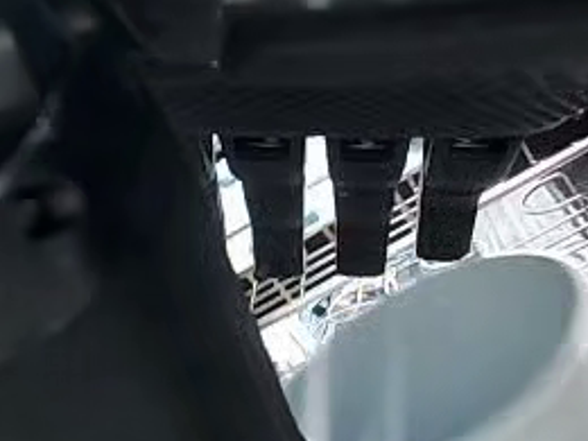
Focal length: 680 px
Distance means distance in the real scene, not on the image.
Next, the distance between pixel [494, 1] and pixel [252, 412].
4.1 cm.
Next, the distance between pixel [209, 295] and pixel [213, 75].
1.9 cm.
Next, the distance between pixel [455, 109] and pixel [53, 358].
4.4 cm.
Along the viewing direction, how far away is pixel [209, 295]?
6.0 cm.
Tell me how far into the scene pixel [213, 75] sits, measured from the camera.
6.3 cm.
Checking: how far is pixel [494, 1] from my camera right now?
5.5 cm.
How far is pixel [455, 109] from where the picture was taken?
6.9 cm.
